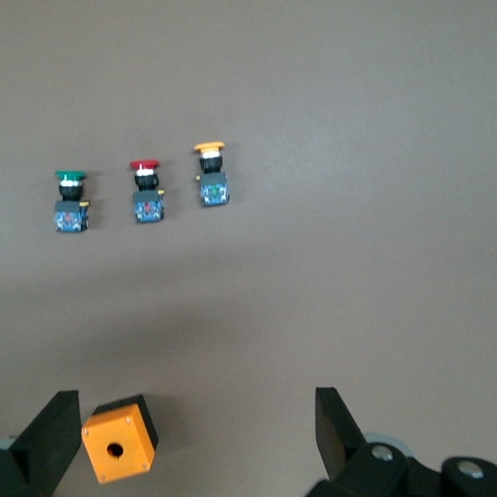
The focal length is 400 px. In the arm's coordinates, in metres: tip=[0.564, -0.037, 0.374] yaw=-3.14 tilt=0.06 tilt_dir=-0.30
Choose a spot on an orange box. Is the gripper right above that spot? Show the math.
Orange box: at (119, 435)
Spot straight below the gripper: (230, 266)
Gap right in the image ≈ -0.143 m
Gap up in the image ≈ -0.211 m
Image right, in the arm's axes = (cos(yaw), sin(yaw)) = (cos(-3.14), sin(-3.14)) = (-1.000, -0.002)
Image up, in the arm's axes = (-sin(yaw), cos(yaw)) = (0.002, -1.000)
Move = gap right × image right + gap up × image up = -0.143 × (-1.000, -0.002) + (-0.211) × (0.002, -1.000) = (0.143, 0.211) m
Goal = tip + move = (0.564, -0.037) + (0.143, 0.211) = (0.707, 0.174) m
Length of the move = √(0.143² + 0.211²) = 0.255 m
Lined up (within 0.02 m)? 0.255 ≥ 0.02, so no
